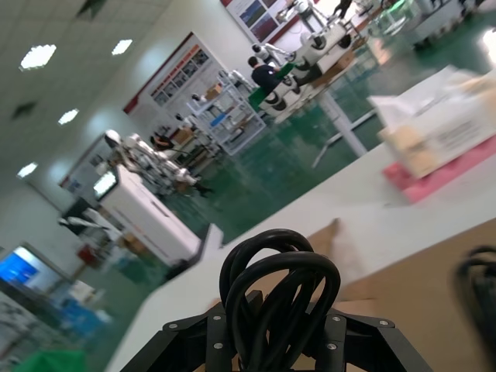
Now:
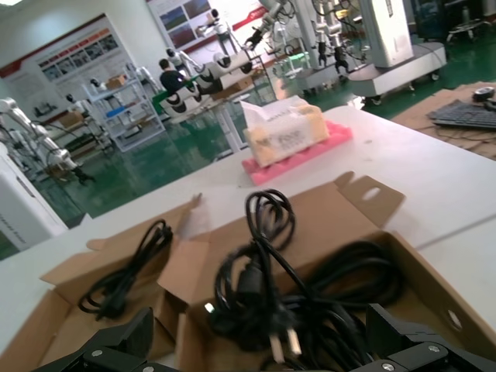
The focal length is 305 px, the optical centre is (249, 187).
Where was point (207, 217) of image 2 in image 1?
[353, 252]
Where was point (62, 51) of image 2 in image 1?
[165, 77]
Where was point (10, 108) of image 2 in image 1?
[136, 142]
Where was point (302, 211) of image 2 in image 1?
out of view
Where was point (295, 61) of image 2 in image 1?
[395, 12]
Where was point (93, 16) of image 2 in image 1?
[183, 38]
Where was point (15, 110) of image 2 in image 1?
[140, 143]
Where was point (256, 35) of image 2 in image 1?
[344, 0]
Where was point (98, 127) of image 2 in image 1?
[205, 137]
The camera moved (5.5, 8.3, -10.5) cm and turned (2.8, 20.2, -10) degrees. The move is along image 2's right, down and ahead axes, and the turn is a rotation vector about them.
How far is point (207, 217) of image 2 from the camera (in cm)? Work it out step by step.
In image 1: (353, 252)
Lens distortion: small
With the camera's turn undone = (353, 252) rotated by (-2.8, -20.2, 10) degrees = (229, 272)
Disparity in y = 272 - 217 = 55 px
Pixels from centre = 272 - 187 = 85 px
Depth = (focal length × move down - pixels from centre × move ahead) / disparity = (305 × 8.3 - 85 × (-10.5)) / 55 = (2531.5 - (-892.5)) / 55 = 3424 / 55 = 62.3 cm
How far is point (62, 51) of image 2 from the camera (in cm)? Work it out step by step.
In image 1: (165, 77)
Lens distortion: small
With the camera's turn undone = (165, 77) rotated by (-2.8, -20.2, 10) degrees = (59, 52)
Disparity in x = 59 - 62 = -3 px, too small to triangulate
Estimated depth ≈ 643.7 cm
